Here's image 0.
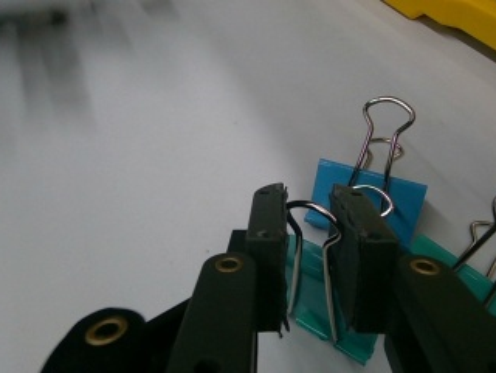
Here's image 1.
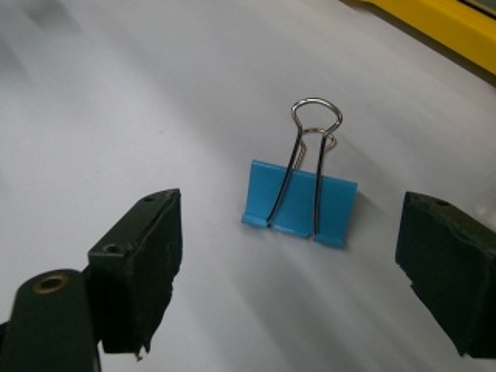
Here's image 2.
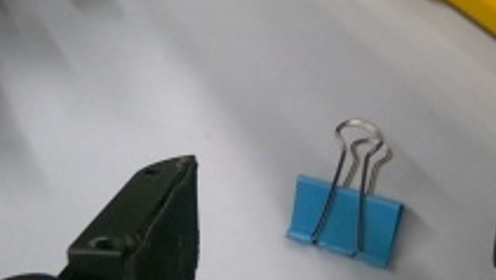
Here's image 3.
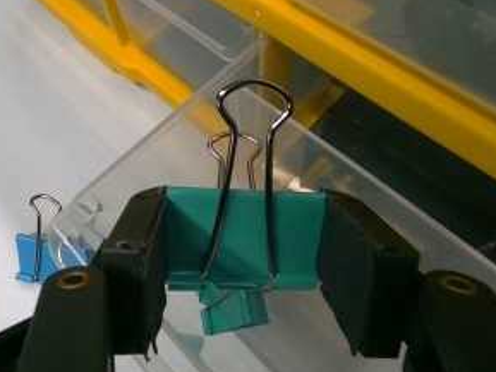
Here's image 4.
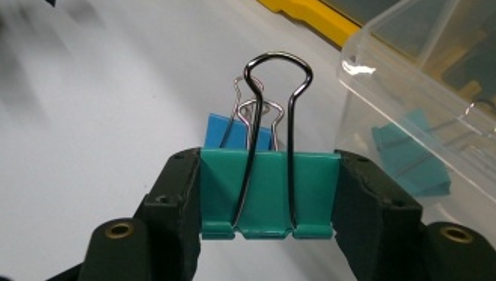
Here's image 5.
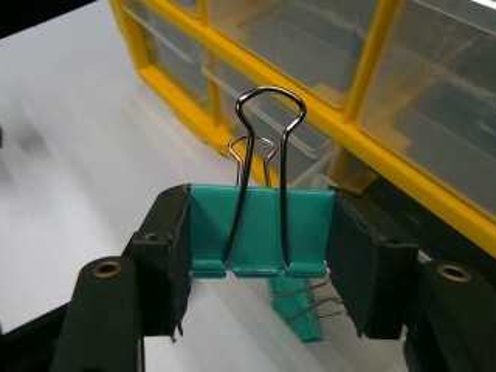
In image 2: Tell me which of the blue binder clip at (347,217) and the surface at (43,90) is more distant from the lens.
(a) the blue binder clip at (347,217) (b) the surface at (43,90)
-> (b) the surface at (43,90)
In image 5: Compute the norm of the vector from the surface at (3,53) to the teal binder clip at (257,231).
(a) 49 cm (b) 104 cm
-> (a) 49 cm
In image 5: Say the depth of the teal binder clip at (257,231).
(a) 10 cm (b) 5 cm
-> (a) 10 cm
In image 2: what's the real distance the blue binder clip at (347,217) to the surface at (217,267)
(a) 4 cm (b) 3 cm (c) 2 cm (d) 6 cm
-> (d) 6 cm
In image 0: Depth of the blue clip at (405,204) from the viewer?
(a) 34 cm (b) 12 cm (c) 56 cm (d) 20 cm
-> (b) 12 cm
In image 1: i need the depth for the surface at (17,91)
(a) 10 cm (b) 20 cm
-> (b) 20 cm
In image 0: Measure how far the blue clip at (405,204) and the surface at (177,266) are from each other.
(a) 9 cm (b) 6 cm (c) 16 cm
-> (a) 9 cm
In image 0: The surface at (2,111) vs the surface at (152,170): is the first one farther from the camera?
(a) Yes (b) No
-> (a) Yes
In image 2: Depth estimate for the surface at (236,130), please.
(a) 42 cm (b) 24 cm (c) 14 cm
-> (b) 24 cm
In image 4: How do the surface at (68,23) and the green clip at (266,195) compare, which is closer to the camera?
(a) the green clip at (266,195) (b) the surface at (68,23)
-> (a) the green clip at (266,195)
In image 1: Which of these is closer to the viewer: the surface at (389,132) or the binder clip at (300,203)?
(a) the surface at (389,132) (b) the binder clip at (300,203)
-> (b) the binder clip at (300,203)
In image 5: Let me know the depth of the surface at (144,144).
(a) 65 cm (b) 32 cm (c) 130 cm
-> (b) 32 cm
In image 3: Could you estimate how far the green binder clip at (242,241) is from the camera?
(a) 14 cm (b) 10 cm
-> (b) 10 cm
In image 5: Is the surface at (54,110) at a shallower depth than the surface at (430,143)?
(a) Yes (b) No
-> (b) No
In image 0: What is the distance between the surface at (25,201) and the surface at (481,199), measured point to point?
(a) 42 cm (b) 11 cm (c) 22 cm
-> (c) 22 cm
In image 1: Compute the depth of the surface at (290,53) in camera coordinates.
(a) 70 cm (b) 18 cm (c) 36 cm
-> (b) 18 cm
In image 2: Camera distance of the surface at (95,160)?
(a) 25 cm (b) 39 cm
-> (a) 25 cm
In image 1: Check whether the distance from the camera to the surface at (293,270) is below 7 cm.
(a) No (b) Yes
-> (a) No
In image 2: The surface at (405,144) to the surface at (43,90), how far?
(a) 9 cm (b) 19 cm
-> (b) 19 cm
